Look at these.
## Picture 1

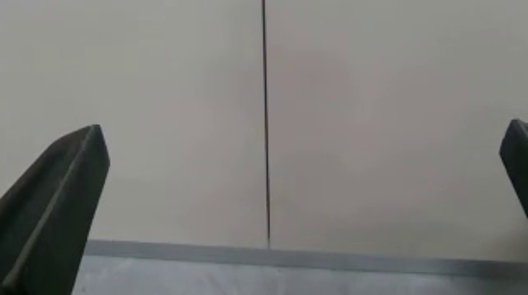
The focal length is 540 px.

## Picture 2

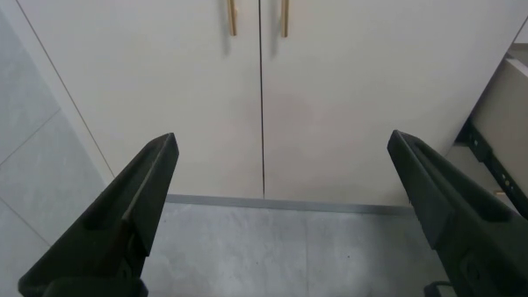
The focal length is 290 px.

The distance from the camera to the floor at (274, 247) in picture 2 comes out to 84.5 centimetres.
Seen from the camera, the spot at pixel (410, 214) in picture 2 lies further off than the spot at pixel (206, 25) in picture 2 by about 42.0 centimetres.
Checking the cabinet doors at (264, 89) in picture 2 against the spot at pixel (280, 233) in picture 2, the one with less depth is the cabinet doors at (264, 89) in picture 2.
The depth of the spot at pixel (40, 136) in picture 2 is 58.5 centimetres.
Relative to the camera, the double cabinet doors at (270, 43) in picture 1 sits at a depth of 57.0 centimetres.
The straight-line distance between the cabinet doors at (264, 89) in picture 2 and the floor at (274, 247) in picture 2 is 49.7 centimetres.
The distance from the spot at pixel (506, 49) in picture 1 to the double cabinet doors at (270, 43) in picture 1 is 24.4 centimetres.
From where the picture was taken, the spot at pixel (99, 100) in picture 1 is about 64.2 centimetres away.
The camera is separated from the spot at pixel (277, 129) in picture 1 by 65.3 centimetres.
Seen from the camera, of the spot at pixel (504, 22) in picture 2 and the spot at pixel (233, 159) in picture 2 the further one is the spot at pixel (233, 159) in picture 2.
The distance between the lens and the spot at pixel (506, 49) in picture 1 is 55.1 centimetres.
